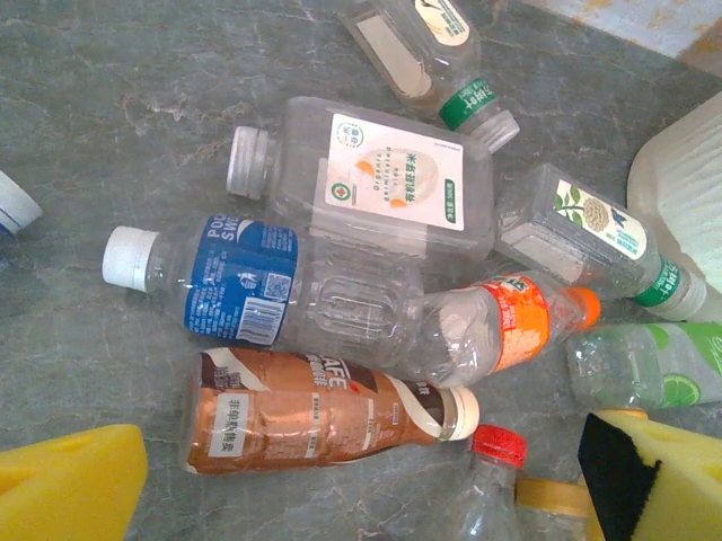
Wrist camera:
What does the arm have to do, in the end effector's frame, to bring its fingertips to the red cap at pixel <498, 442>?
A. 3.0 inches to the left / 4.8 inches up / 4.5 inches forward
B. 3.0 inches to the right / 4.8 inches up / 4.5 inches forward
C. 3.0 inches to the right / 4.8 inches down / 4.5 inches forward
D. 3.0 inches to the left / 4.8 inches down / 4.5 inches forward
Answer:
C.
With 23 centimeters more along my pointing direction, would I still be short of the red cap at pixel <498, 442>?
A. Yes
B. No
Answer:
B.
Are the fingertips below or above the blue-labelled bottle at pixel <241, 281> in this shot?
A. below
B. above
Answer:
A.
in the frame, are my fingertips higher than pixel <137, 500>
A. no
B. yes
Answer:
B.
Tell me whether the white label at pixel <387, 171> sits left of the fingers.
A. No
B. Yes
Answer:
A.
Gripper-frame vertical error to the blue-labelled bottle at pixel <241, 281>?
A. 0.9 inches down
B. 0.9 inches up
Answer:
A.
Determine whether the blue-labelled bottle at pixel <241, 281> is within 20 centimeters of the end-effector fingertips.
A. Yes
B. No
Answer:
A.
